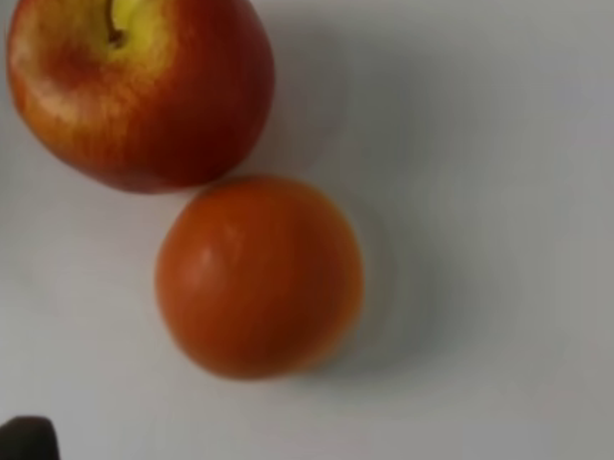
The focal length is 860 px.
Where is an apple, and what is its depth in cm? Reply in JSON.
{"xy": [140, 55], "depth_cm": 24.6}
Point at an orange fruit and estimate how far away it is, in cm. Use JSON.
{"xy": [259, 269], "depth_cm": 24.8}
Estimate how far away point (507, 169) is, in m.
0.299
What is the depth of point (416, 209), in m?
0.300
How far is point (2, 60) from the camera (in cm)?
32.2
